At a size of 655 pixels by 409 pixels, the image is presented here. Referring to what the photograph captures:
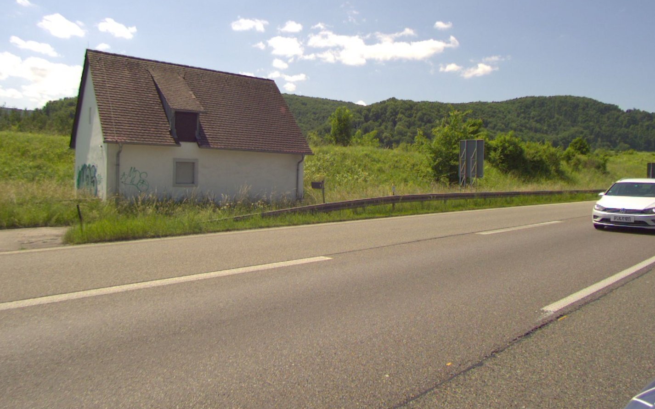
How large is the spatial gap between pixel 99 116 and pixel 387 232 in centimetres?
1260

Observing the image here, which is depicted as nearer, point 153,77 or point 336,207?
point 336,207

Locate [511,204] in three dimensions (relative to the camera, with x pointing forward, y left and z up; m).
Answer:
(25.18, -9.58, 0.01)

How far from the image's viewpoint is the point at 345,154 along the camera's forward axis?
35992 millimetres

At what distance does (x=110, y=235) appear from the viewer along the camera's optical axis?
1046 cm

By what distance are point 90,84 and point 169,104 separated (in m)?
4.28

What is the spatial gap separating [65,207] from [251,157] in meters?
8.91

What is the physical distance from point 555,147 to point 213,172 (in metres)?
36.8

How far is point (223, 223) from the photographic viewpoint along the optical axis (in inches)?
504

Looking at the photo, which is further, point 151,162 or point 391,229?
point 151,162

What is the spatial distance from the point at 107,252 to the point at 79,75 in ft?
50.5

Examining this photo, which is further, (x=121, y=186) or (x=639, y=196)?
(x=121, y=186)

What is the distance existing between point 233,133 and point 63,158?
13.1 metres

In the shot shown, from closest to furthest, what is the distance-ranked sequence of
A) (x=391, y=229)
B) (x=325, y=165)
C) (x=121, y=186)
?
1. (x=391, y=229)
2. (x=121, y=186)
3. (x=325, y=165)

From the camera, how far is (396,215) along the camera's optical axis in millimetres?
17873

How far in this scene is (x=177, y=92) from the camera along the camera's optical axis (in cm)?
2012

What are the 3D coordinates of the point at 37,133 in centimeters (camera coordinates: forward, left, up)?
(2813, 1915, 445)

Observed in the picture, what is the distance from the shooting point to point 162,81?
20.5m

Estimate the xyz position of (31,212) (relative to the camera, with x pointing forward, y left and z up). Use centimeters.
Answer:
(1410, 968, -29)

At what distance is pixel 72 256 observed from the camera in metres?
8.14

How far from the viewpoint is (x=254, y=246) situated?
9.72 m

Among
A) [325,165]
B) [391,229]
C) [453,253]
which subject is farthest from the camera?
[325,165]

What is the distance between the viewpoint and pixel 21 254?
8360 mm
